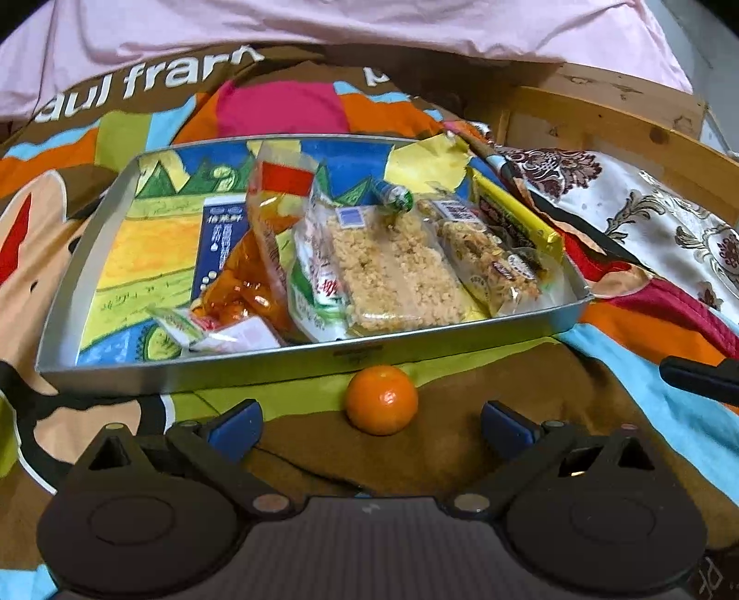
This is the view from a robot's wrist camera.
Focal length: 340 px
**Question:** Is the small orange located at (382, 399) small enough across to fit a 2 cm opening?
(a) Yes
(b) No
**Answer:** b

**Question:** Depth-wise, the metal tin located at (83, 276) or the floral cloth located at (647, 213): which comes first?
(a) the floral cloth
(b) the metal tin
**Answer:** b

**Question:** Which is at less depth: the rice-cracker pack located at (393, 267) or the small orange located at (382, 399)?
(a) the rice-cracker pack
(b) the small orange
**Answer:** b

